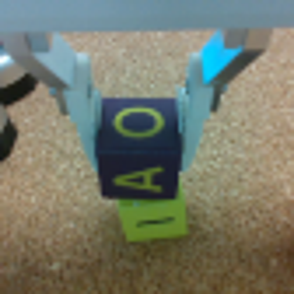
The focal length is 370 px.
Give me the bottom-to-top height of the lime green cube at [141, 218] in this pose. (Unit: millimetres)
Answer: About 33 mm
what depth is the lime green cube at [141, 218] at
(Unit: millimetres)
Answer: About 188 mm
